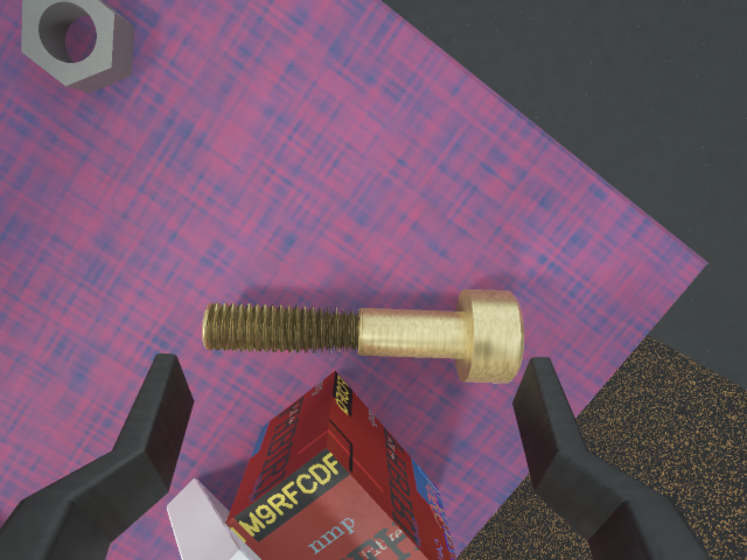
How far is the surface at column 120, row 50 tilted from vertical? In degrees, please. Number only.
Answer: 0
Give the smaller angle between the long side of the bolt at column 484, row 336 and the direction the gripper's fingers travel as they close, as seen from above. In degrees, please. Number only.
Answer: 1
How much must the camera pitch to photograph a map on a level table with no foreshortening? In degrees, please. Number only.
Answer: 12
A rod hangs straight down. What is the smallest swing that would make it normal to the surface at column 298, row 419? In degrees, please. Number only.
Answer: 90
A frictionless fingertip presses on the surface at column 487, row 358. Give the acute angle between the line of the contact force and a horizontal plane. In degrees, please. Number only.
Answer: 80
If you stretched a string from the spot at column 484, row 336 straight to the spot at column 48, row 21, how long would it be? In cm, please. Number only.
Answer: 15.9
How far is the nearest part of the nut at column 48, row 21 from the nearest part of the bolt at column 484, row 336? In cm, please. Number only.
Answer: 7.5
